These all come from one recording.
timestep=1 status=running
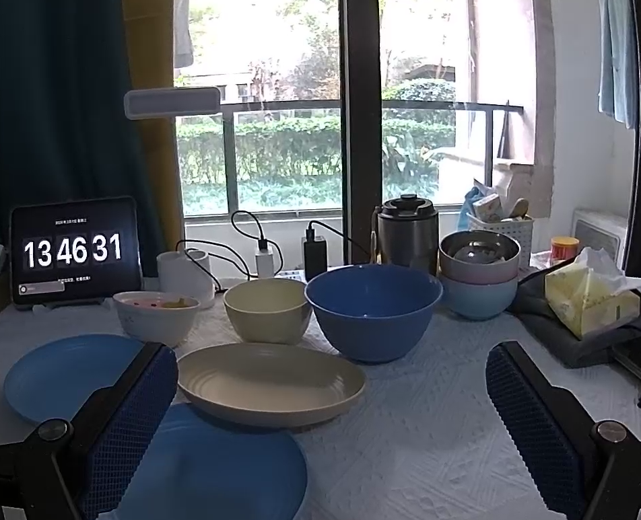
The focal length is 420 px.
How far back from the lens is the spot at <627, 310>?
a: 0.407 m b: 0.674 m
a
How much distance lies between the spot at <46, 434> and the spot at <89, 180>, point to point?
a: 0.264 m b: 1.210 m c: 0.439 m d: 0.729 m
d
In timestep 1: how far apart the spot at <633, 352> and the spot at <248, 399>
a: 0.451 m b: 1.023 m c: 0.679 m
a
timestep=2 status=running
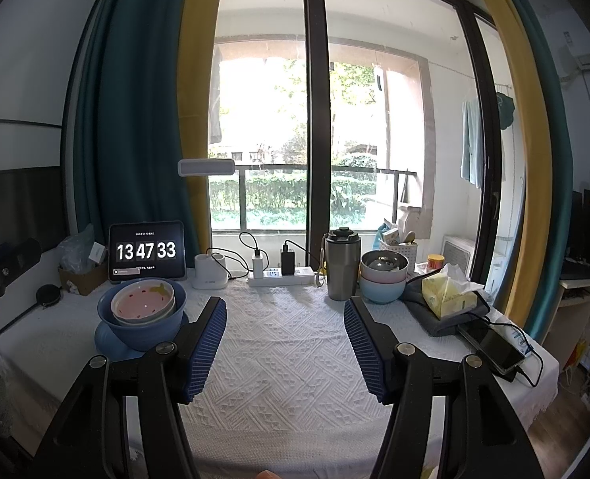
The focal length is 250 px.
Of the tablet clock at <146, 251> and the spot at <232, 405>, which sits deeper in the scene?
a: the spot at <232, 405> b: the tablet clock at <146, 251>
b
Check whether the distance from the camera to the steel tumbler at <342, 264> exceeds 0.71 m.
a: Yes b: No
b
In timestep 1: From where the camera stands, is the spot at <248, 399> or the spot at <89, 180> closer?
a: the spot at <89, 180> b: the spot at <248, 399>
b
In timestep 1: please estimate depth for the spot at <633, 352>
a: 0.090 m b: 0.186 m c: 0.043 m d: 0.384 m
d
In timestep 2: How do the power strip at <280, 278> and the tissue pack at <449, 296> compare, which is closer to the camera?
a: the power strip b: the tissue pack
b
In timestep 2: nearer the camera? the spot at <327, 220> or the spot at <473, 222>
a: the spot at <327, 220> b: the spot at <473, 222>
a
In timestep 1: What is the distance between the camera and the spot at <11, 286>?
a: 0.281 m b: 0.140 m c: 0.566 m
c
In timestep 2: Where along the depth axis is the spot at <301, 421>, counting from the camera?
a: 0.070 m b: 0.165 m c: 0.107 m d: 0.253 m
d
